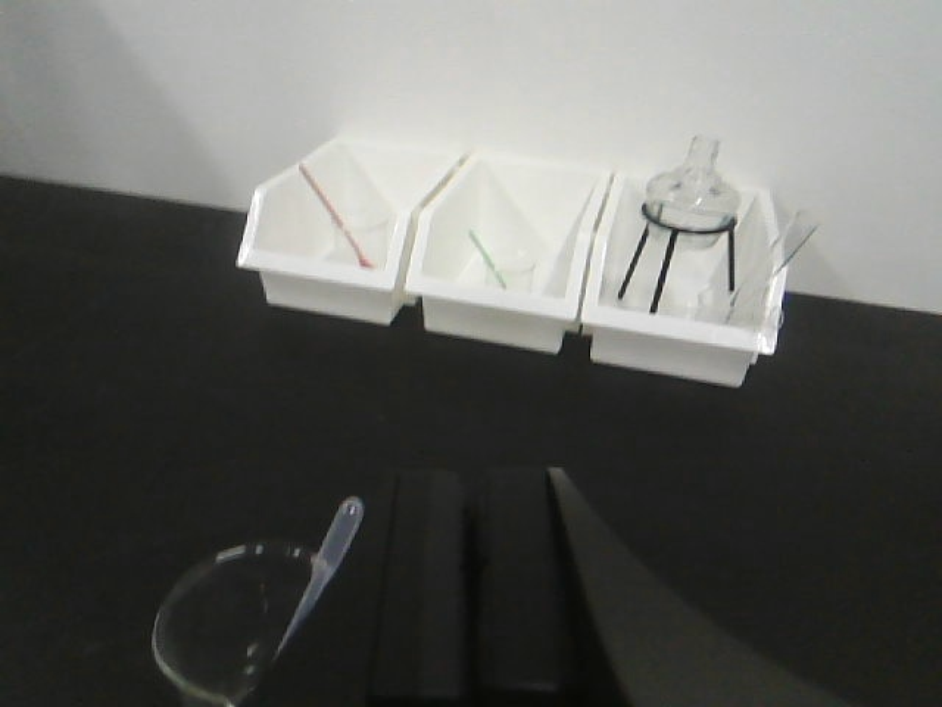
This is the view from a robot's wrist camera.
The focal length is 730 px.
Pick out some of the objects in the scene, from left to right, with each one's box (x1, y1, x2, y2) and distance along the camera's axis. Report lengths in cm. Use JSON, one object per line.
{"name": "white plastic spatula", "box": [152, 498, 364, 707], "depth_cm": 32.5}
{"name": "white plastic bin", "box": [237, 140, 461, 324], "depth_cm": 74.3}
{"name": "white plastic bin", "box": [406, 155, 609, 352], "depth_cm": 77.5}
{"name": "white plastic bin", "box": [581, 174, 786, 387], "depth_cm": 60.3}
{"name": "clear glass flask", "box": [645, 136, 740, 247], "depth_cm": 60.4}

